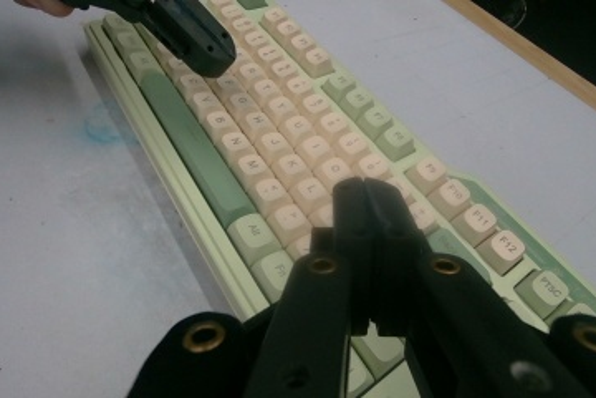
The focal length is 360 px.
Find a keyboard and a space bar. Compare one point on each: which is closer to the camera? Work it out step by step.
Keyboard: pixel (255, 136), depth ~ 20.6 cm
Space bar: pixel (221, 188), depth ~ 18.0 cm
Comparison: 18.0 < 20.6
Answer: space bar
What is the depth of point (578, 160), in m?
0.303
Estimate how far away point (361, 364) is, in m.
0.144
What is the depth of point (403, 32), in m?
0.377
